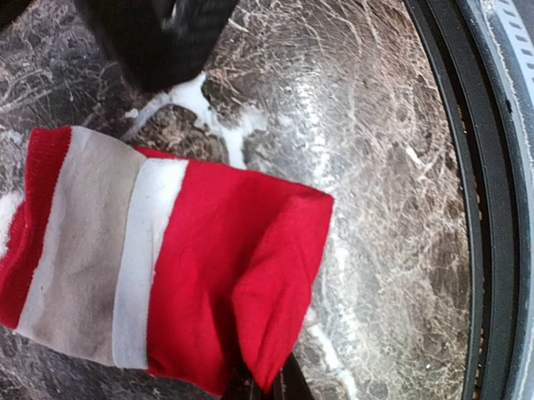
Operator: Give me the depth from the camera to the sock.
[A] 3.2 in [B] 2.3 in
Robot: A
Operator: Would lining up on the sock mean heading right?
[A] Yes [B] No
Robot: B
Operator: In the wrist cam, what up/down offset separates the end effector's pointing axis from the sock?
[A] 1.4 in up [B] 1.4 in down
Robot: A
